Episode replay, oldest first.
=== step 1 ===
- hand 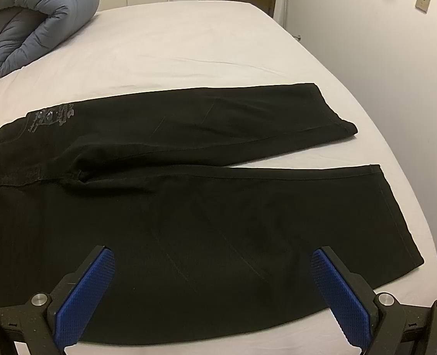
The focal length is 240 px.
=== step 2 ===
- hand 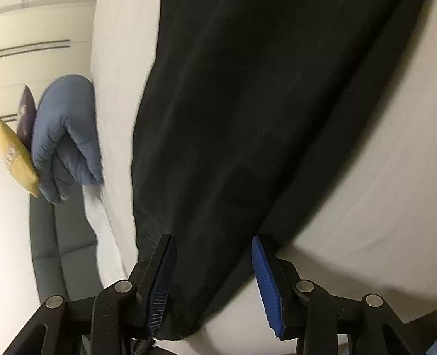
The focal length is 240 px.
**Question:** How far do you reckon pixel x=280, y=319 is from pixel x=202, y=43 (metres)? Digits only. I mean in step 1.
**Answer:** 0.847

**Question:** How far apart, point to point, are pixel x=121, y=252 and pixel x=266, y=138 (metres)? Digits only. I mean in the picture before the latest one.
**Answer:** 0.326

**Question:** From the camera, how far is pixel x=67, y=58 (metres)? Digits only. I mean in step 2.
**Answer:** 1.867

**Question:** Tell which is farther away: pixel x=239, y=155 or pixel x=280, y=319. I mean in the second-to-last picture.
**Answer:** pixel x=239, y=155

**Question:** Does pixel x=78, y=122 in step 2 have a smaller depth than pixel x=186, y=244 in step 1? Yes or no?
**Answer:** no

